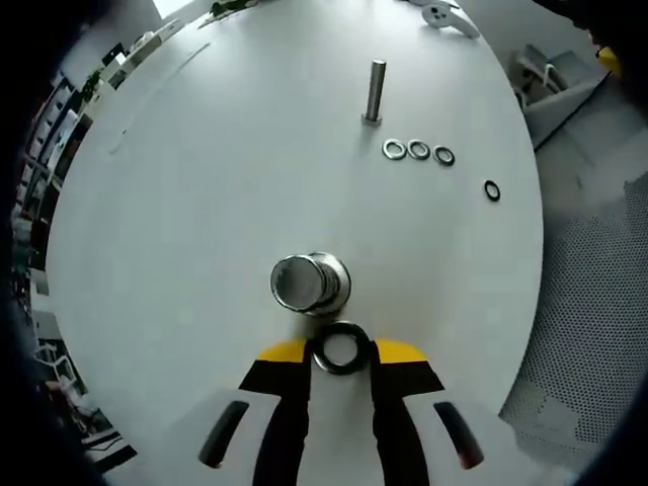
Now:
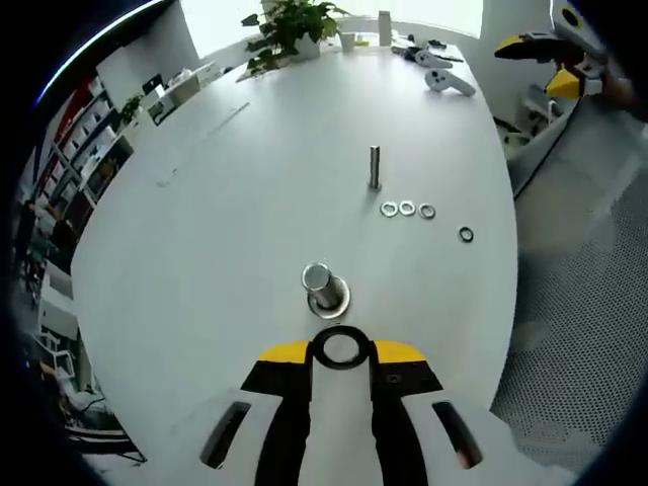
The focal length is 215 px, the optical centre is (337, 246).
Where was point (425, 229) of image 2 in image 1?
[442, 178]
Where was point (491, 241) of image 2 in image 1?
[515, 201]
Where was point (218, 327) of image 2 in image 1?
[181, 326]
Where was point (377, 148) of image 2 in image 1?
[382, 64]
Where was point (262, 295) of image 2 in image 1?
[227, 279]
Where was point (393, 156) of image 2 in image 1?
[392, 86]
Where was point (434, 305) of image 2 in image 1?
[458, 282]
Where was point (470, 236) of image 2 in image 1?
[496, 193]
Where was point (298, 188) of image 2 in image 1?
[266, 126]
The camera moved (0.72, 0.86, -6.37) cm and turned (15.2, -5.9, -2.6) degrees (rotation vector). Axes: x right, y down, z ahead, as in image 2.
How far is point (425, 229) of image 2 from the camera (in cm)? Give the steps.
In image 1: (442, 178)
Lens distortion: too large to triangulate
Estimated depth ~ 21.0 cm
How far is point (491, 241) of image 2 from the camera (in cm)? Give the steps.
In image 1: (515, 201)
Lens distortion: too large to triangulate
Estimated depth ~ 19.4 cm
